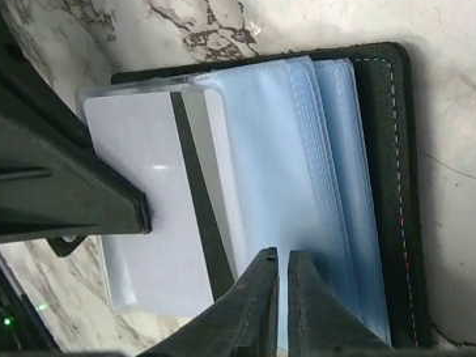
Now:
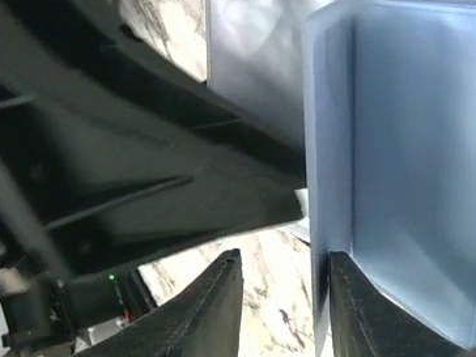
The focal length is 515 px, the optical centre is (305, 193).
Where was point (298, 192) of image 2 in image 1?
moved
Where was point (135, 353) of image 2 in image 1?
on the gripper
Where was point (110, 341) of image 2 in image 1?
on the gripper
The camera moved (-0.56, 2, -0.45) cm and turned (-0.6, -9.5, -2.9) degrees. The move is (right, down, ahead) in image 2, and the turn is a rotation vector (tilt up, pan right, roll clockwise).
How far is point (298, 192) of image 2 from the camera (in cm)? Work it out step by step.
Match in image 1: it moved, so can't triangulate
Depth ≈ 15.9 cm
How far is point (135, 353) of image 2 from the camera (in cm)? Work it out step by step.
Match in image 1: it moves with the camera, so can't triangulate
Depth ≈ 7.6 cm
